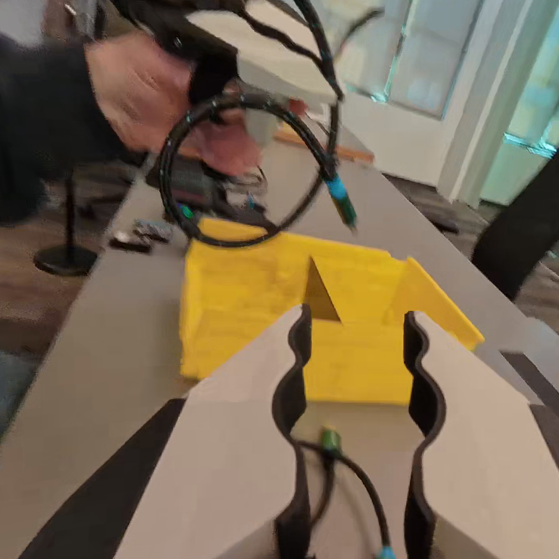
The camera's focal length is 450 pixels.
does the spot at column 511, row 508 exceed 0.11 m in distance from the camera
No
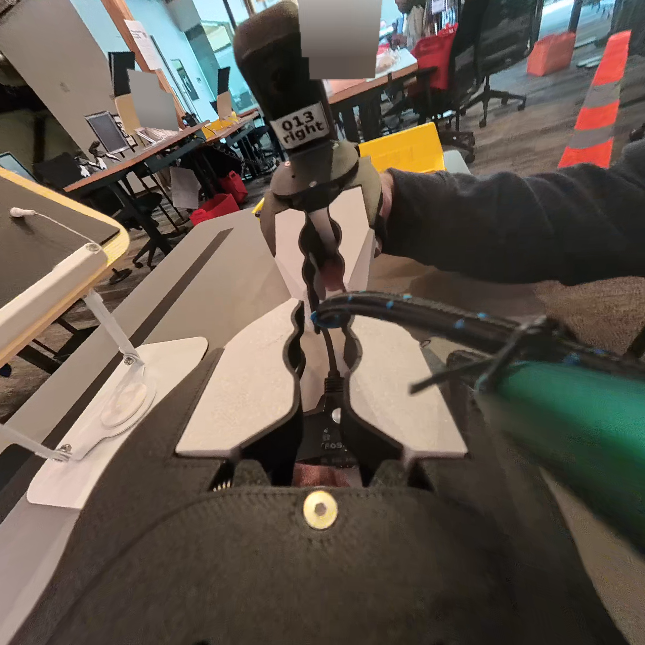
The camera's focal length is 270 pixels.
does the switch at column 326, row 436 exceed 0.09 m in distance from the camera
Yes
